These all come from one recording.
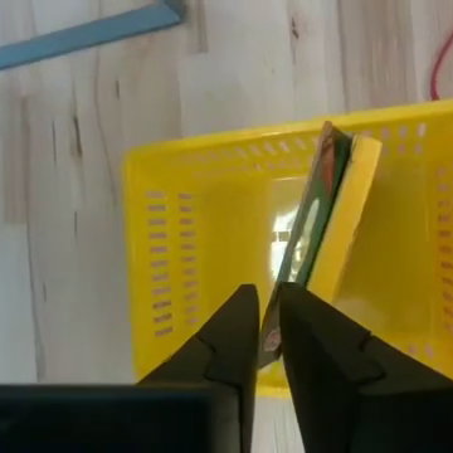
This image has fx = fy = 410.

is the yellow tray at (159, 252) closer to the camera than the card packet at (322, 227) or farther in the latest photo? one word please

Farther

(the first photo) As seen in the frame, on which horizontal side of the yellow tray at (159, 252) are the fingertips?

Right

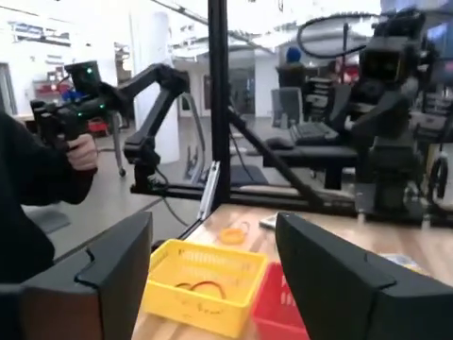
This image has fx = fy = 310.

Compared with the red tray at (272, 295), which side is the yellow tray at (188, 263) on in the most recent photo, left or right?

Left

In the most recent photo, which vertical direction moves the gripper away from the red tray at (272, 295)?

Up

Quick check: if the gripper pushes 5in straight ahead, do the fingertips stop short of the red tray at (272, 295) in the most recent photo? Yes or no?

Yes

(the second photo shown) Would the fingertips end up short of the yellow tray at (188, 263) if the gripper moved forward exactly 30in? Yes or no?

No

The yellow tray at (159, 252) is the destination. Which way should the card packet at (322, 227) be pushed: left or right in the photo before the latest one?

Left

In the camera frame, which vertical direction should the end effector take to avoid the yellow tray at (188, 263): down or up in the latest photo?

Up

